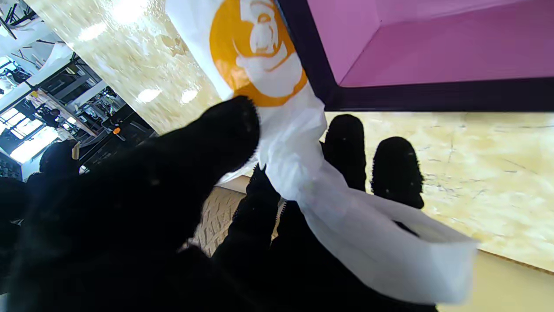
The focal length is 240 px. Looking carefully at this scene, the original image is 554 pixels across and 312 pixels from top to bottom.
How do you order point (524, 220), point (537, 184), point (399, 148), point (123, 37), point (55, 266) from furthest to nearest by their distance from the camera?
point (123, 37) > point (524, 220) > point (537, 184) > point (399, 148) > point (55, 266)

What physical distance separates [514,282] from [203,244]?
1.386ft

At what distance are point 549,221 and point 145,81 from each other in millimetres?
542

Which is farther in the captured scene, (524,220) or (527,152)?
(524,220)

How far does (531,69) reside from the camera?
0.083 m

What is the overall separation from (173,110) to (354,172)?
16.86 inches

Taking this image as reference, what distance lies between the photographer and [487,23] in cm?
11.0

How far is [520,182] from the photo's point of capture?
0.172m

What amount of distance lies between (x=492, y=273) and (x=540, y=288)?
0.126 feet

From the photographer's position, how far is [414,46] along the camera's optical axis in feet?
0.401

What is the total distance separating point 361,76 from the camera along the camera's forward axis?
12.5cm

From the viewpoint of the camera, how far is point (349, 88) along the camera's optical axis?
122 millimetres

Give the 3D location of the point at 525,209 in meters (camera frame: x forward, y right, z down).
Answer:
(0.186, 0.196, 0.043)

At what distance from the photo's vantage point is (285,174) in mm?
96

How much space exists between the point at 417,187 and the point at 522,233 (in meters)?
0.190

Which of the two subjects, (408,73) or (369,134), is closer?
(408,73)

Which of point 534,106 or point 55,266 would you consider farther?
point 534,106

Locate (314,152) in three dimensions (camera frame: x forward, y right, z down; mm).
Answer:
(97, 15, -1)

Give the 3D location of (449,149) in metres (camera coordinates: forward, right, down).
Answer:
(0.184, 0.132, -0.005)

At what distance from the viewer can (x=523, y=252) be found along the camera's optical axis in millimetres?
222

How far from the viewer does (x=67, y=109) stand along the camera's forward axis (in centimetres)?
243.8

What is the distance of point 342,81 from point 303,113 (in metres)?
0.040

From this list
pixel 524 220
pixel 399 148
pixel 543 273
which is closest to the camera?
pixel 399 148
